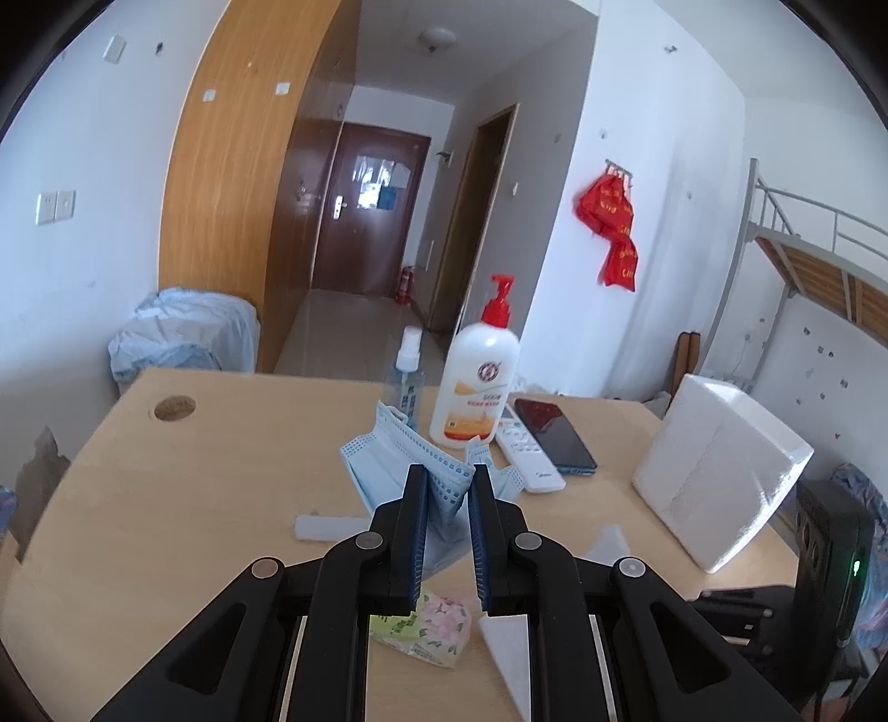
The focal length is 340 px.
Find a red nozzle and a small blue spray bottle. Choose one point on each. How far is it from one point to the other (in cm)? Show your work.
Red nozzle: at (498, 311), depth ≈ 33.2 cm
Small blue spray bottle: at (405, 382), depth ≈ 34.2 cm
Gap across the image ≈ 11.6 cm
Depth gap = 34.2 − 33.2 = 1.0 cm
Total distance = √(gap across the image² + depth gap²) = √(11.6² + 1.0²) = 11.6 cm
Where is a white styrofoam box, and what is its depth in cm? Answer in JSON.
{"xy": [722, 462], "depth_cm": 26.5}
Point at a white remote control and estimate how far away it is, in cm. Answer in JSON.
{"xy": [541, 477], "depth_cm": 34.5}
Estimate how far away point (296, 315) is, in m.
2.821
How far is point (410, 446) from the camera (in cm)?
13.2
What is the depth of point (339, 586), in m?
0.060
